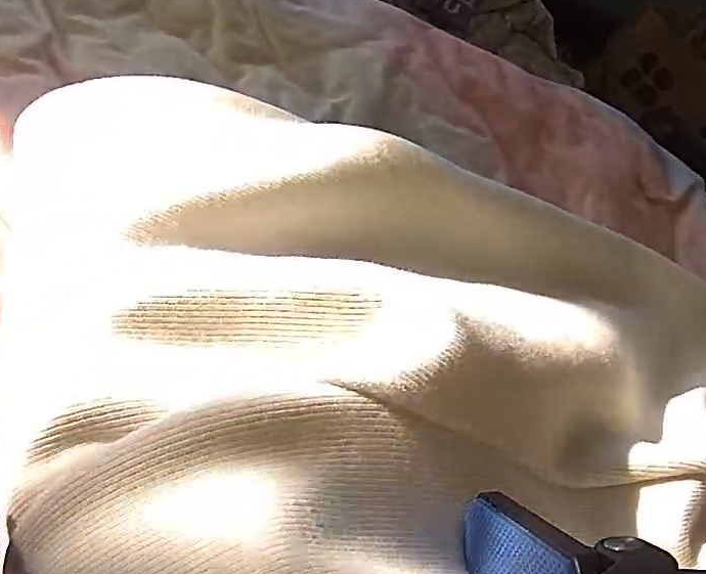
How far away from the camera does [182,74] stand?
1.340ft

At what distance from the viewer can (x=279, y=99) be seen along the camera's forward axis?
44.4 cm

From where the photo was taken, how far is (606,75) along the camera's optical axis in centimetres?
167.9

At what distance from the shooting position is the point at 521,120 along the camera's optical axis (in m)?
0.610

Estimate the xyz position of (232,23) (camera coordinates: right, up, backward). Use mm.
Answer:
(-74, 172, -471)

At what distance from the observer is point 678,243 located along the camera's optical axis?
67.7 centimetres

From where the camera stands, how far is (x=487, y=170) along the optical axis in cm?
53.6

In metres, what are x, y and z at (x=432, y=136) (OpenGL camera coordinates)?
(0.055, 0.102, -0.513)

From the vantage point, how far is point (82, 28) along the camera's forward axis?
1.268 feet

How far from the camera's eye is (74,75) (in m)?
0.351

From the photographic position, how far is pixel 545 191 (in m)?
0.585

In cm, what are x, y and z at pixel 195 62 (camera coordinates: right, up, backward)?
(-8.8, 13.1, -42.4)
